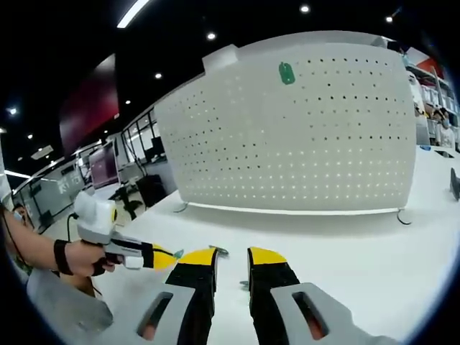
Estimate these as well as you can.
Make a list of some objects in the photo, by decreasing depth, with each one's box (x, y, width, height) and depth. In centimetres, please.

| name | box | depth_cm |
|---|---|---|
| black office chair | [137, 175, 30, 32] | 240.4 |
| white pegboard | [155, 43, 260, 168] | 23.1 |
| small green object | [279, 62, 16, 23] | 22.5 |

